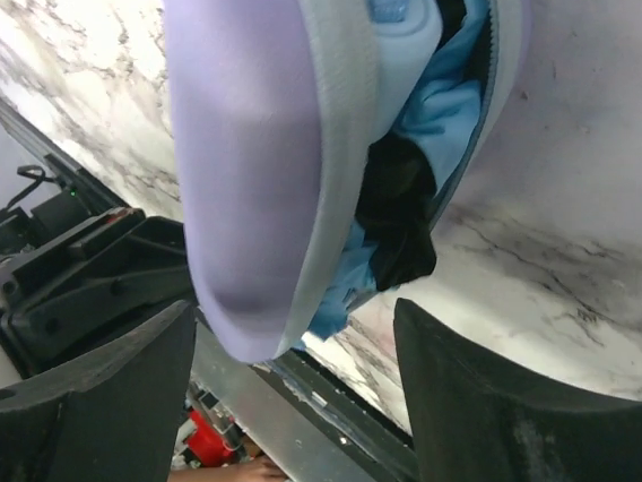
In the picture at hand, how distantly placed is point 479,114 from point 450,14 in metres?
0.020

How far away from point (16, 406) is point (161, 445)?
0.175 ft

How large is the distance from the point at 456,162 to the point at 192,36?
0.058m

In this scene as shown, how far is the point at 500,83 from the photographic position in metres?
0.090

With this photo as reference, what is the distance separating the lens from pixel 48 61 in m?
0.355

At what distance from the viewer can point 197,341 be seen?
639mm

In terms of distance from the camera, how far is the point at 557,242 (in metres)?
0.128

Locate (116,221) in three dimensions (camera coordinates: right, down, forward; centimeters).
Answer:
(-11.5, -1.1, 24.7)

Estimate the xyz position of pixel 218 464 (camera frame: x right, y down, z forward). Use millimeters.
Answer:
(-259, 567, 1103)

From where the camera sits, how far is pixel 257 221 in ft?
0.325

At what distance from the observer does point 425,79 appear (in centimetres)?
8.9

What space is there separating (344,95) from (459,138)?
0.102 feet

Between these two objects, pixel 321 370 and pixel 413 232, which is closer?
pixel 413 232

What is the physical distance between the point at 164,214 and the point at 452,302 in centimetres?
27.9

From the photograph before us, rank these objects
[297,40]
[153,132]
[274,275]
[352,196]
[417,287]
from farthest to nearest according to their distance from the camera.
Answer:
[153,132] > [417,287] > [274,275] > [352,196] > [297,40]

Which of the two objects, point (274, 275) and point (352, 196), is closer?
point (352, 196)

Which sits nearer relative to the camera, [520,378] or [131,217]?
[520,378]

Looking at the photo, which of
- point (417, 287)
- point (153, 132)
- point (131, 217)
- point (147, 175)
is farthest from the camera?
point (147, 175)

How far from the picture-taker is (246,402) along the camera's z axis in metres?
0.656

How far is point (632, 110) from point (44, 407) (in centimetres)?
12.4

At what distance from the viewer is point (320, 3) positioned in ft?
0.224

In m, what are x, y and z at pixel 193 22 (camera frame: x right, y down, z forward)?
(-0.022, -0.038, 0.078)

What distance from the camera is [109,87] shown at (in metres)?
0.295
